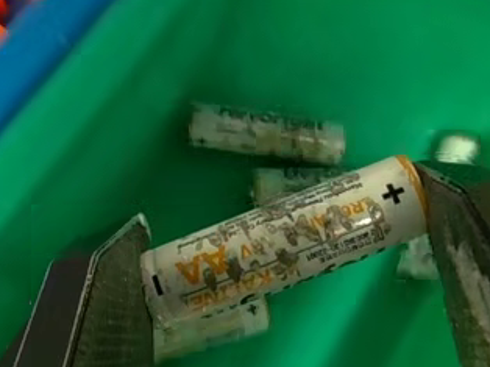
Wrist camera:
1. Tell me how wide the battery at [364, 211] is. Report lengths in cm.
Roughly 1.4 centimetres.
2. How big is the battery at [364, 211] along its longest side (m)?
Around 0.048 metres long.
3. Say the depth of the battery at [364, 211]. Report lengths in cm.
I'd say 10.0 centimetres.
